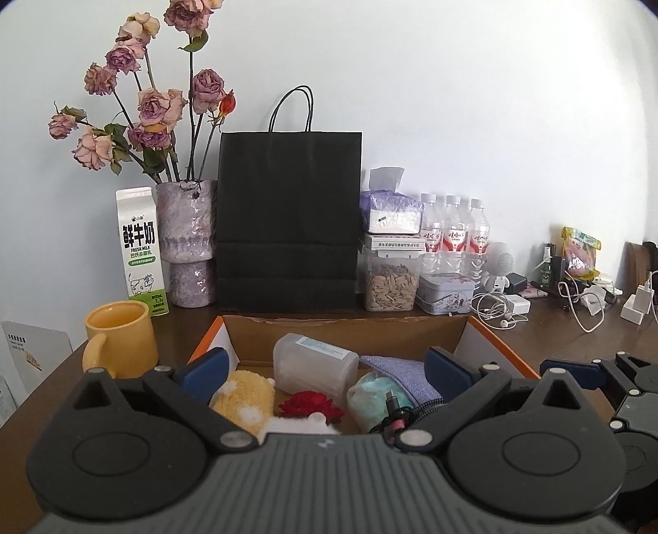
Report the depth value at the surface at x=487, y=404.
0.072 metres.
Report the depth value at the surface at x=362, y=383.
0.271 metres.
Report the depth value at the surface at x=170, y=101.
0.370 metres.
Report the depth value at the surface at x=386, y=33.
0.520 metres.
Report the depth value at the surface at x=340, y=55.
0.533 metres.
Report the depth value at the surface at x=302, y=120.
0.566 metres.
